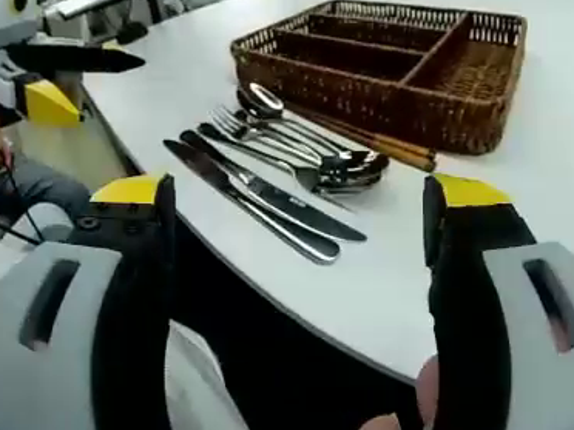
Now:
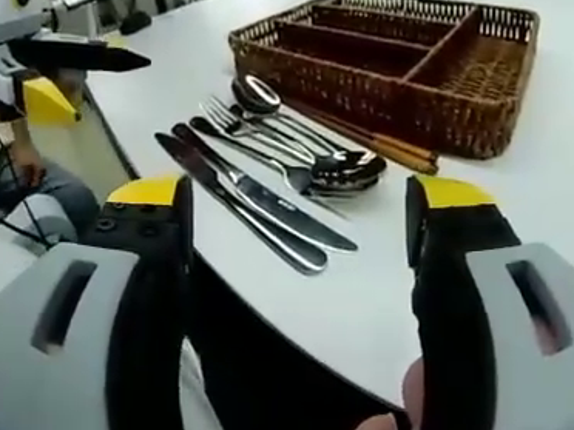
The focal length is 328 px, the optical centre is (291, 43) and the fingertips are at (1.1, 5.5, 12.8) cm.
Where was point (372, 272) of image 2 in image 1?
[382, 260]
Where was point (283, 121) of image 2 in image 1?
[287, 125]
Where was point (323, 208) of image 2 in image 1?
[332, 204]
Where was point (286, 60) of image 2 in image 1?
[288, 68]
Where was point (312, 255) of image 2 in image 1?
[324, 247]
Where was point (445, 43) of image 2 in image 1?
[438, 49]
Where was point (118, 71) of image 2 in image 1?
[114, 72]
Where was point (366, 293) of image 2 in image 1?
[378, 280]
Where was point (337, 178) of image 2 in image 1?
[339, 175]
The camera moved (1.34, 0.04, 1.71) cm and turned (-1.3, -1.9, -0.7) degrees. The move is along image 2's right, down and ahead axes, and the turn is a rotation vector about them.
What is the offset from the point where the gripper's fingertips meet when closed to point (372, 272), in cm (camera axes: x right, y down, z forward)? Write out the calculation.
Same point in image 1: (382, 260)
Lens distortion: too large to triangulate
Depth: about 14.9 cm
Right of the camera: about 4.6 cm
Down from the camera: about 13.1 cm
From the fingertips = (right, down, depth) - fingertips = (4.6, 13.1, 14.9) - (1.1, 5.5, 12.8) = (3.5, 7.6, 2.1) cm
Between the fingers? no
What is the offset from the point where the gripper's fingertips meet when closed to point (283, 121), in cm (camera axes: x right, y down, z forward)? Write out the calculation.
Same point in image 1: (287, 125)
Lens distortion: small
Corrected for the turn = (287, 125) rotated by (1.3, 1.9, 0.7) degrees = (297, 117)
Disparity in x = 297 - 283 = 14 px
Pixels from centre = 297 - 291 = 6 px
Depth = (focal length * move right - pixels from centre * move ahead) / disparity = (328 * 1.34 - 6 * 1.71) / 14 = (439.52 - 10.26) / 14 = 429.26 / 14 = 30.7 cm
Right of the camera: about -0.8 cm
Down from the camera: about 7.5 cm
From the fingertips = (right, down, depth) - fingertips = (-0.8, 7.5, 30.7) - (1.1, 5.5, 12.8) = (-1.9, 2.0, 17.9) cm
Between the fingers? no
